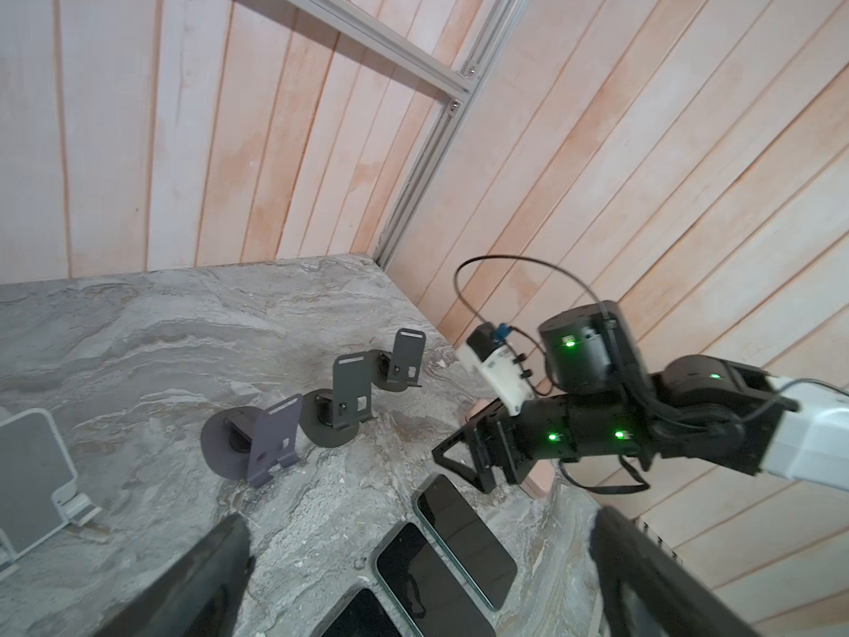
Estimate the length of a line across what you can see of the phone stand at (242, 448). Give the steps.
Real size ≈ 9.5 cm
Edge pixels: (204, 456), (295, 437)
Apparent size = sqrt((295 - 204)^2 + (456 - 437)^2) = 93 px
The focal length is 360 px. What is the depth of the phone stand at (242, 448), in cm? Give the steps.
Distance from the camera = focal length * real size / apparent size = 360 * 9.5 / 93 = 36.8 cm
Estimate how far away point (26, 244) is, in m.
0.39
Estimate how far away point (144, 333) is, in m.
0.44
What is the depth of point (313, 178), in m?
0.61
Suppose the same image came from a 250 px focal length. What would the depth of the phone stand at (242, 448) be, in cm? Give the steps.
Distance from the camera = focal length * real size / apparent size = 250 * 9.5 / 93 = 25.5 cm
